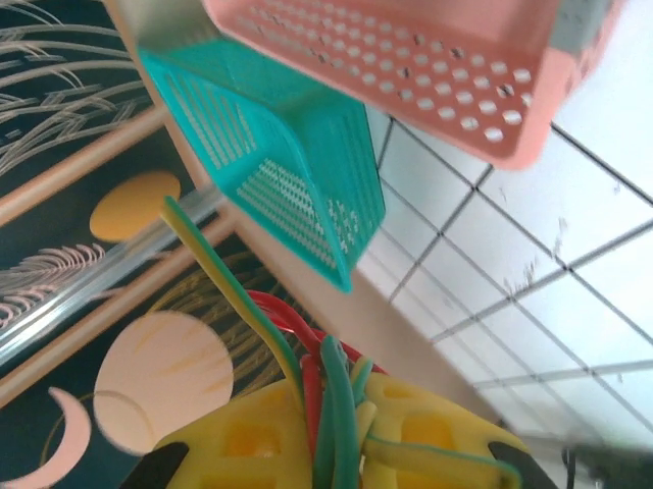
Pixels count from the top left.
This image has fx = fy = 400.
### How far back from the lens is the surface at 548,71? (Unit: metres) Leave out the unit.
0.149

### How far do you reckon the surface at 572,410 is from the surface at 173,410? (Unit: metres) Leave out the unit.
0.636

### Guess how far the surface at 589,231 is from the lens. (Unit: metres) Leave out the unit.
0.289

### How far does the surface at 77,211 lie from the point of view of this shot? (Unit: metres) Leave out the unit.
0.653

### How far does the camera sit from the surface at 173,410? (Unit: metres) Leave out the unit.
0.732

